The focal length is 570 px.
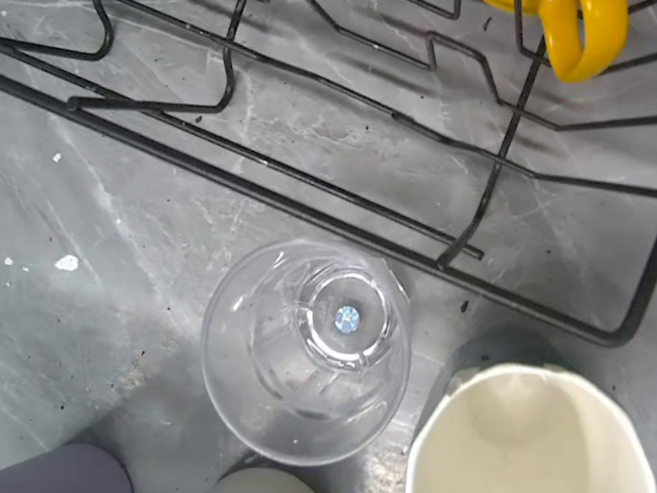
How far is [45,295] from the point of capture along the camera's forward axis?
0.354m

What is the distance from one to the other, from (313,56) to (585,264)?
7.01 inches

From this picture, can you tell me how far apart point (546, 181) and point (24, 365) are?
312 millimetres

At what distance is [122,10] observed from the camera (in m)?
0.335

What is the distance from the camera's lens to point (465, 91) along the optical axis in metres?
0.290

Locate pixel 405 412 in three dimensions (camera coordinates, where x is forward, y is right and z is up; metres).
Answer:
(0.307, 0.045, -0.085)

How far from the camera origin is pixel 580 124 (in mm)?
277

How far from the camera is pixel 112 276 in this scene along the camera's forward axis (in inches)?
13.53

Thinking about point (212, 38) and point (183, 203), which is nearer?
point (212, 38)

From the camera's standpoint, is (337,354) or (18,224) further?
(18,224)

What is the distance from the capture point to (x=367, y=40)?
30.1 cm

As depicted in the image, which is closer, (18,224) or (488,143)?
(488,143)

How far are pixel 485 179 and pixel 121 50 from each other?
8.41 inches

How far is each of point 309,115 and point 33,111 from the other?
0.162 meters

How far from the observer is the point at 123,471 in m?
0.344

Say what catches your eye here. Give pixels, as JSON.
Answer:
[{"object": "dark green mug", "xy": [529, 489]}]

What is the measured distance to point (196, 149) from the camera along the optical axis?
0.329 meters

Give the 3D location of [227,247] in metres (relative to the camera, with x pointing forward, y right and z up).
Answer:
(0.327, -0.052, -0.001)
